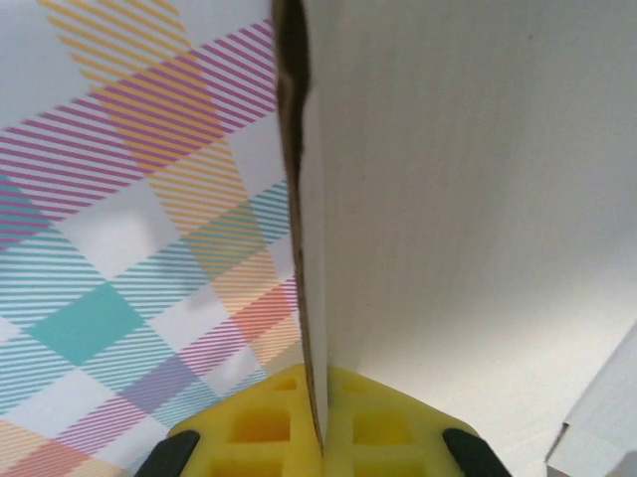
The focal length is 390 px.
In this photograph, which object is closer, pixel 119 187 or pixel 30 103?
pixel 30 103

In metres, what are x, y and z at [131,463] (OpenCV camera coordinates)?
(-0.292, 0.360, 0.622)

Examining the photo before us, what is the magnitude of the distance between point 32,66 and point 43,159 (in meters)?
0.071

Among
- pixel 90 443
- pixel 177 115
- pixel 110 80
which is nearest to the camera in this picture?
pixel 110 80

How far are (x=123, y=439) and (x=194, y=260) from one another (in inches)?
12.84

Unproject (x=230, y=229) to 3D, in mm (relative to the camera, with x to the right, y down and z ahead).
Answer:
(-100, -13, 468)

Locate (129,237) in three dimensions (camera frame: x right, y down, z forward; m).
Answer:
(-0.187, -0.003, 0.395)

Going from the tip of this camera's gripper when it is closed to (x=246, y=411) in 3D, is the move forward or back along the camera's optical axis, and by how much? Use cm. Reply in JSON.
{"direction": "back", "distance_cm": 2.3}

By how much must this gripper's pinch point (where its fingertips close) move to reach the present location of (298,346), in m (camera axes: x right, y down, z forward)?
(-0.031, 0.164, 0.639)

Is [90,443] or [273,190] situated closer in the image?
[273,190]

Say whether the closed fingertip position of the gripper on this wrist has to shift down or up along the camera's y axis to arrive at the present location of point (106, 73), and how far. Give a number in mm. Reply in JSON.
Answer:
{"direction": "up", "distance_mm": 165}

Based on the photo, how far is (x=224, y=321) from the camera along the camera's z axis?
1.844 feet

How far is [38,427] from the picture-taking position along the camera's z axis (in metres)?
0.465

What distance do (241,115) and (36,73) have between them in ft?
0.556

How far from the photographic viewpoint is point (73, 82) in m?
0.293

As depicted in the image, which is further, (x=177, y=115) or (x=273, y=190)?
(x=273, y=190)

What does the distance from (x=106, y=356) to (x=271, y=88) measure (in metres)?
0.364

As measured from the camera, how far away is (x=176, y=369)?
55.7cm

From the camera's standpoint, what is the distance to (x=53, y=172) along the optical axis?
1.047ft

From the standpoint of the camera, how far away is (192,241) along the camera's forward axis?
44.5 centimetres

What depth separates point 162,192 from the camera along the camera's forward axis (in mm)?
388

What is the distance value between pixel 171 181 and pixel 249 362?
38.4cm

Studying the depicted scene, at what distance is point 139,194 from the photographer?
37.5 cm

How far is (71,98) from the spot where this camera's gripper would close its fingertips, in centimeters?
31.3

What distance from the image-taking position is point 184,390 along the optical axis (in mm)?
597

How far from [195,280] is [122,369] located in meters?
0.150

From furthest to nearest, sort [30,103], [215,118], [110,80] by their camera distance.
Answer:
[215,118]
[110,80]
[30,103]
